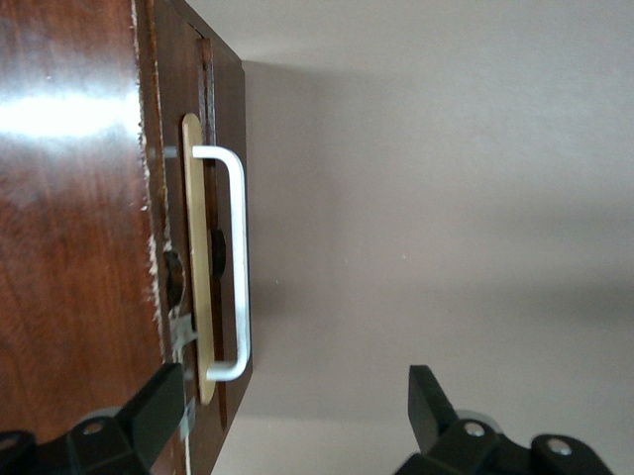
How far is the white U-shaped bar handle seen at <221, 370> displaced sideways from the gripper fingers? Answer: left 2.4 in
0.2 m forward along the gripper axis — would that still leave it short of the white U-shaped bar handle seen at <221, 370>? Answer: no
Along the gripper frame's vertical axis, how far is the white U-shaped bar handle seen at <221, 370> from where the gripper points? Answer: down 1.6 in
